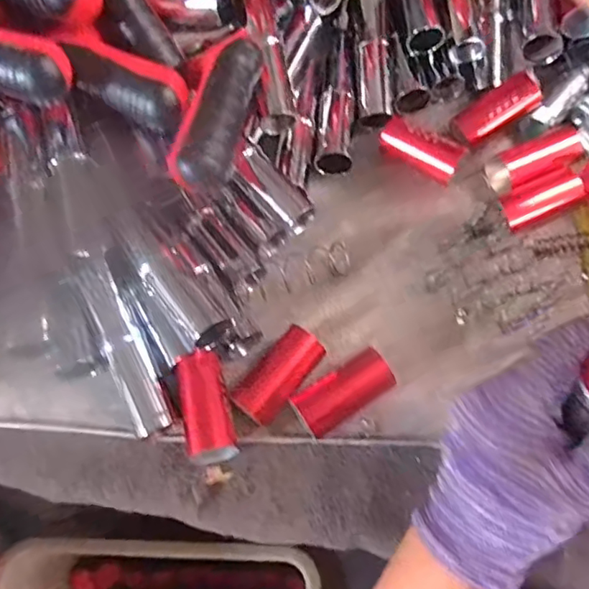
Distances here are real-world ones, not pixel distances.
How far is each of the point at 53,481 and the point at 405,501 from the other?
0.218 m

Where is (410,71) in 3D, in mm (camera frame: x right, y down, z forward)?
(92, -177, 439)

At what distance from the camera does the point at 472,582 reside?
256 millimetres

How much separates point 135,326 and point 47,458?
100 mm

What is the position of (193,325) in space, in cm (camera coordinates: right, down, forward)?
(-6.1, 1.9, 33.2)

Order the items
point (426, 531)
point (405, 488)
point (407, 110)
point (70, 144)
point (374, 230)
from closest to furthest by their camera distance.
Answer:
1. point (426, 531)
2. point (405, 488)
3. point (70, 144)
4. point (374, 230)
5. point (407, 110)

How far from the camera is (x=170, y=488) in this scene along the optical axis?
1.110 feet

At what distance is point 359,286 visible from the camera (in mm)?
385

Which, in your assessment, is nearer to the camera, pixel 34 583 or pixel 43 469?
pixel 43 469

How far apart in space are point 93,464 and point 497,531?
238 mm

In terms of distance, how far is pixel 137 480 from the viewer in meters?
0.342

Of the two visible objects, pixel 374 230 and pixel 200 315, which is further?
pixel 374 230

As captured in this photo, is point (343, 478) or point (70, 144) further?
point (70, 144)

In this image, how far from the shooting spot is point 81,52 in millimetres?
365

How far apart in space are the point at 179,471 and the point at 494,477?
188mm

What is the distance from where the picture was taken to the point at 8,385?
1.215ft

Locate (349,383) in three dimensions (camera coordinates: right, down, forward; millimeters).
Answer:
(33, 53, 331)

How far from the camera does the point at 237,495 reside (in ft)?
1.092

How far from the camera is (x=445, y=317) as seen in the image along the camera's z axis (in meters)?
0.374

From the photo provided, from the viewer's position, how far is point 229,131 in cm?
34.9

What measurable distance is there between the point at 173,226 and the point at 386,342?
0.169 m

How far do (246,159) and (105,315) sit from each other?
14.0cm

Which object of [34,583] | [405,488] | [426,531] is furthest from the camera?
[34,583]
